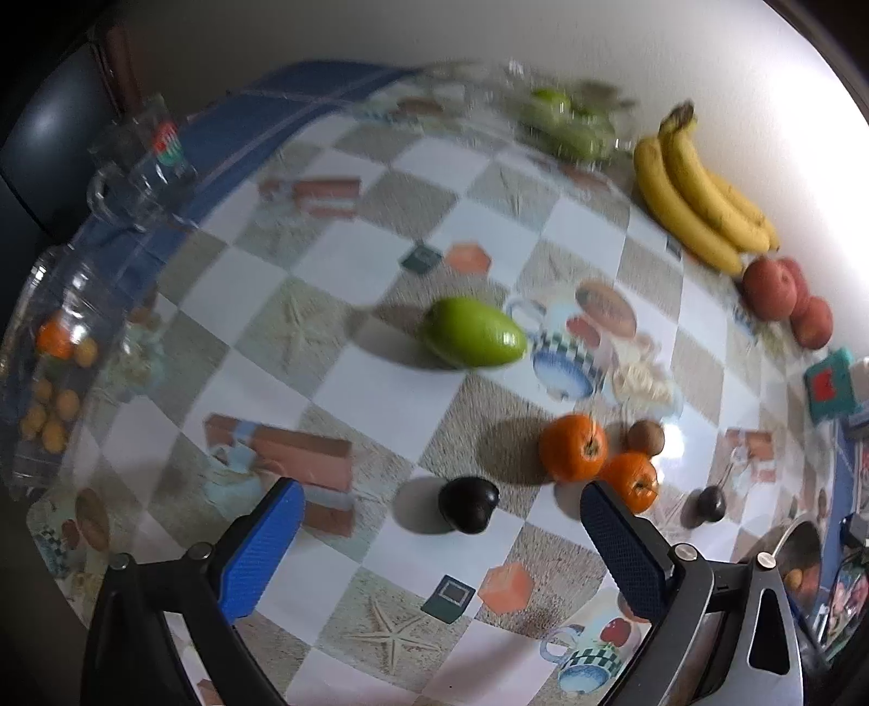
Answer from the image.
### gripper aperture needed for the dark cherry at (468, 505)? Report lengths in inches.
~1.1in

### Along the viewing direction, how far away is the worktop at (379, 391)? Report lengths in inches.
~7.1in

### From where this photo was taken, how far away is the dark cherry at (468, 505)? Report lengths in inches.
~5.8in

